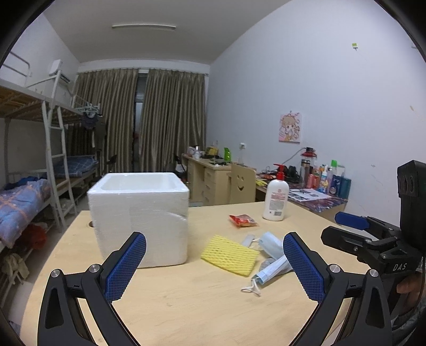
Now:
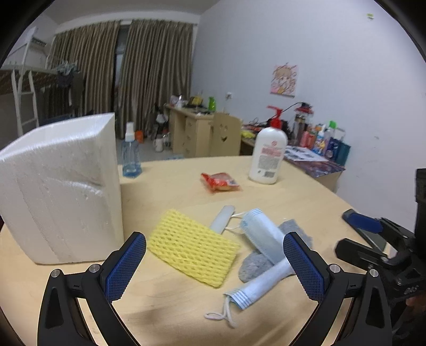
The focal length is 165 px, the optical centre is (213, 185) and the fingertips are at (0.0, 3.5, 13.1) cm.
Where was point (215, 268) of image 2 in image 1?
[245, 264]
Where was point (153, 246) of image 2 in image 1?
[207, 255]
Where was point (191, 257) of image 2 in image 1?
[231, 259]
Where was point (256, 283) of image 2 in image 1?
[270, 266]
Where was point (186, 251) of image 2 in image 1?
[227, 256]
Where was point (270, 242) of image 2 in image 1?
[277, 250]
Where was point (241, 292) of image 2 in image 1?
[261, 271]
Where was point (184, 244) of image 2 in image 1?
[226, 253]
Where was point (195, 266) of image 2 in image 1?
[233, 264]
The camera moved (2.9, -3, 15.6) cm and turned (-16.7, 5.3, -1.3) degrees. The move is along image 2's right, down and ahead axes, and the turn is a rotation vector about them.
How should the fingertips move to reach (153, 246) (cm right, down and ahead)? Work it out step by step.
Match in image 1: (207, 255)
Lens distortion: large, but it has little effect on this depth
Corrected for the turn = (207, 255) rotated by (16.7, -5.3, 1.3) degrees = (192, 203)
Disparity in y = 203 - 246 = -43 px
Pixels from centre = 203 - 185 = 18 px
Depth = (focal length * move down - pixels from centre * move ahead) / disparity = (165 * (-3) - 18 * 15.6) / (-43) = (-495 - 280.8) / (-43) = -775.8 / (-43) = 18.0 cm
Right of the camera ~ -7.3 cm
Down from the camera ~ 7.4 cm
From the fingertips = (right, down, depth) - fingertips = (-7.3, 7.4, 18.0) - (0.0, 3.5, 13.1) = (-7.3, 3.9, 4.9) cm
Is that point where the fingertips would close? no
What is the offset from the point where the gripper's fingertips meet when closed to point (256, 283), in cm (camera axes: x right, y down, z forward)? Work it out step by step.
Match in image 1: (270, 266)
Lens distortion: large, but it has little effect on this depth
Corrected for the turn = (270, 266) rotated by (16.7, -5.3, 1.3) degrees = (248, 212)
Disparity in y = 212 - 283 = -71 px
Pixels from centre = 212 - 185 = 27 px
Depth = (focal length * move down - pixels from centre * move ahead) / disparity = (165 * (-3) - 27 * 15.6) / (-71) = (-495 - 421.2) / (-71) = -916.2 / (-71) = 12.9 cm
Right of the camera ~ 4.0 cm
Down from the camera ~ 9.1 cm
From the fingertips = (right, down, depth) - fingertips = (4.0, 9.1, 12.9) - (0.0, 3.5, 13.1) = (4.0, 5.6, -0.2) cm
Is that point where the fingertips would close? no
